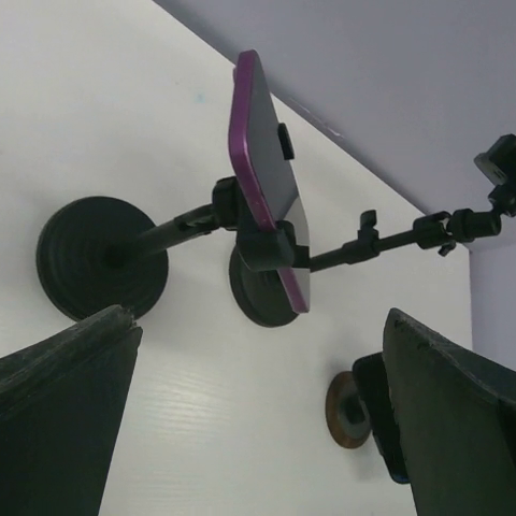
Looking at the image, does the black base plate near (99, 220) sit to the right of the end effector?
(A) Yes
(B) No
(B)
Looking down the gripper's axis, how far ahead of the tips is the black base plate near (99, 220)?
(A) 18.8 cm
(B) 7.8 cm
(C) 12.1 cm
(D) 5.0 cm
(A)
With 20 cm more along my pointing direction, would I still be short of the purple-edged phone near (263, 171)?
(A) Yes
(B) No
(B)
